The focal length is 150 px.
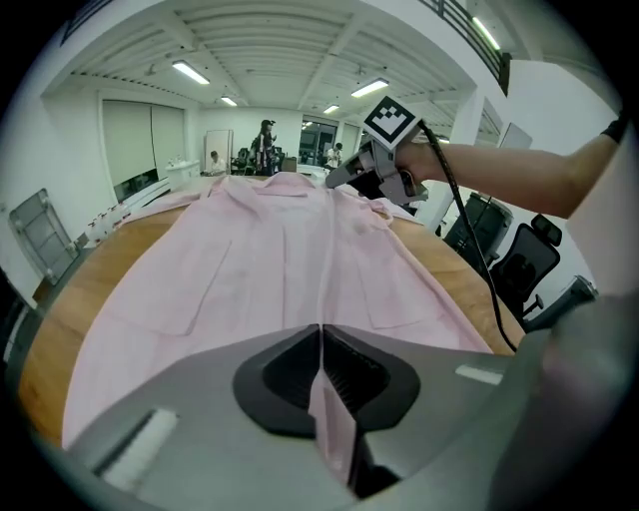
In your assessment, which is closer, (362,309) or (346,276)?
(362,309)

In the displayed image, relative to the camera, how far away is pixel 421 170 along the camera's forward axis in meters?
0.19

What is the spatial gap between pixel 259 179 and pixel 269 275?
0.65m

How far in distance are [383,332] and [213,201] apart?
458 mm

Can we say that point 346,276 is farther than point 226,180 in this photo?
No

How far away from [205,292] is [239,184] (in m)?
0.35

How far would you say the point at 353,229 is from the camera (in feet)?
1.17

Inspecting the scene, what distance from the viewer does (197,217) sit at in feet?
0.91

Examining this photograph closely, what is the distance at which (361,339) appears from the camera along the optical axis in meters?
0.08

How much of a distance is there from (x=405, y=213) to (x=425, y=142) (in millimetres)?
447

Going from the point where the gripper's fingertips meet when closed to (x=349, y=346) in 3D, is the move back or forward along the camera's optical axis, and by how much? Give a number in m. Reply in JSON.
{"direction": "back", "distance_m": 0.033}

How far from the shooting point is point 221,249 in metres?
0.22

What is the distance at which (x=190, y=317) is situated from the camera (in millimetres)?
129

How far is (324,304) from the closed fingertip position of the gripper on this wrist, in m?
0.07

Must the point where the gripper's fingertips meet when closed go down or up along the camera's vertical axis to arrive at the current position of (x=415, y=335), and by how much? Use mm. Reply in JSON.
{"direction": "down", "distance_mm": 50}

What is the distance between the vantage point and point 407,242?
0.36 metres

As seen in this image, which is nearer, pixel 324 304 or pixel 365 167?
pixel 324 304

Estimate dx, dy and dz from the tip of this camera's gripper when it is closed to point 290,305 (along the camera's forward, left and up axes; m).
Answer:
(0.061, 0.040, -0.009)

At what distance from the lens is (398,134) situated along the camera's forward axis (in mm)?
156

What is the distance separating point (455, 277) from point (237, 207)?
1.833 feet

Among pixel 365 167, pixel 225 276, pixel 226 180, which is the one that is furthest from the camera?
pixel 226 180

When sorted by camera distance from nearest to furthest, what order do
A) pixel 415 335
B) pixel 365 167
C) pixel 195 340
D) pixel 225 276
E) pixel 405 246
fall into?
pixel 195 340
pixel 415 335
pixel 225 276
pixel 365 167
pixel 405 246

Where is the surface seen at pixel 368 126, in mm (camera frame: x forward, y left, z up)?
(172, -74, 182)

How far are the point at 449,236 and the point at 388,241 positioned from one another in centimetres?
206.8

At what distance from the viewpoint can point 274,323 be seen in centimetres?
14.9

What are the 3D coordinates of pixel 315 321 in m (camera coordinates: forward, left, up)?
(0.159, 0.003, -0.077)

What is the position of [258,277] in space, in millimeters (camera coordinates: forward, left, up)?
(195, 80, -34)
